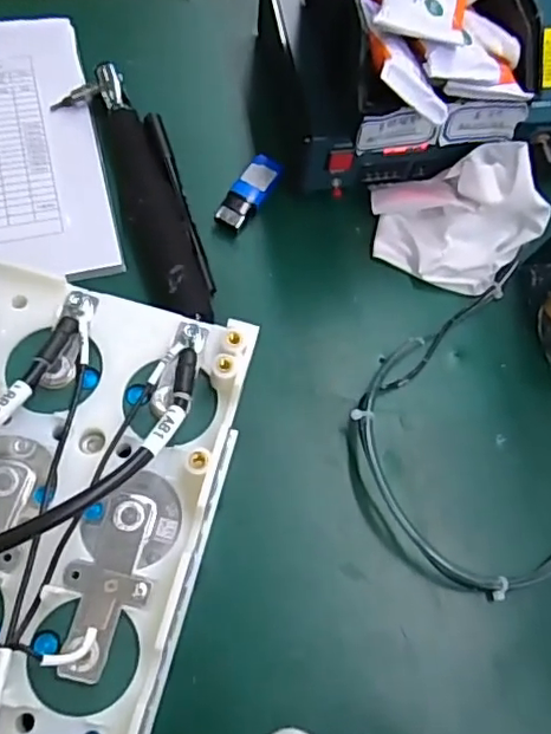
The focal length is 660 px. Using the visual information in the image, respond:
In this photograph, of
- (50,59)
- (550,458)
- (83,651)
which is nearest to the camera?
(83,651)

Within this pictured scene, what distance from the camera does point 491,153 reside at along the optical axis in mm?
419

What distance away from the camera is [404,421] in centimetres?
39.9

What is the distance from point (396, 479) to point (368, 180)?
0.649ft

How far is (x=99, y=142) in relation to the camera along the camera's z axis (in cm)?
44.7

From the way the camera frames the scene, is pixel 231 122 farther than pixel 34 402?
Yes

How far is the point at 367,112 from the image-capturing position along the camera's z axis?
1.135 ft

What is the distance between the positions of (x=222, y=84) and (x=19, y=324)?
317 mm

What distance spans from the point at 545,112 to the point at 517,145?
0.162 feet

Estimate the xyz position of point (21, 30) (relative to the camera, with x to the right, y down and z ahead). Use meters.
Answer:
(-0.182, -0.242, 0.475)

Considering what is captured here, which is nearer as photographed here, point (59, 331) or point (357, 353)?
point (59, 331)

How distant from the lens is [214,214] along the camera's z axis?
432 mm

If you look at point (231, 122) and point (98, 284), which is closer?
point (98, 284)

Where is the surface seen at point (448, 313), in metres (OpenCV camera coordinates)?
(0.113, -0.035, 0.428)

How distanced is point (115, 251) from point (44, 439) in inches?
8.60

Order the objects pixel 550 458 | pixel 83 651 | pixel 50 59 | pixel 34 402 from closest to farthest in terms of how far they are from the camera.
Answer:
pixel 83 651 < pixel 34 402 < pixel 550 458 < pixel 50 59

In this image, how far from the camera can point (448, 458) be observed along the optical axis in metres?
0.396

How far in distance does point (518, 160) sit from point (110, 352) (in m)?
0.288

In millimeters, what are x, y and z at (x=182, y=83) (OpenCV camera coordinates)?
(-68, -208, 482)

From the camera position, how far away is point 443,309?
430 millimetres

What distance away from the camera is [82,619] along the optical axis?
204 mm

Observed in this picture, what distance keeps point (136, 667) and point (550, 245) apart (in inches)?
14.80

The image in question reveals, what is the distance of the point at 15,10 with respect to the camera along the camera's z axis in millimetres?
483
